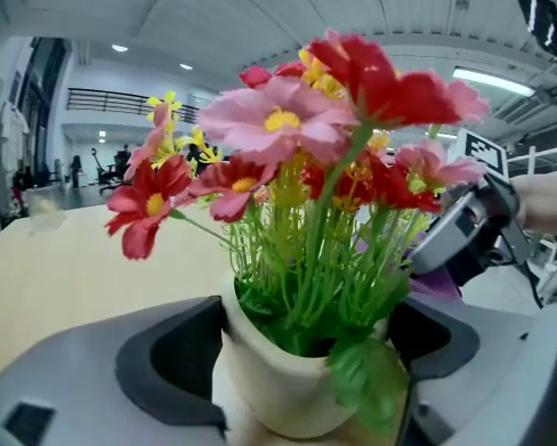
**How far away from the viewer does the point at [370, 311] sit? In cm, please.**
Close to 8.4 centimeters.

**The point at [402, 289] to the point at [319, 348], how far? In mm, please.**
61 millimeters or so.

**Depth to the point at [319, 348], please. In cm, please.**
Maybe 8.7 centimeters.

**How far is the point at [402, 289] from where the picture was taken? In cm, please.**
About 8.4 centimeters from the camera.

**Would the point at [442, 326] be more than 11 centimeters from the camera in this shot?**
no

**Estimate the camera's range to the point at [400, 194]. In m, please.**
Roughly 0.065 meters from the viewpoint.

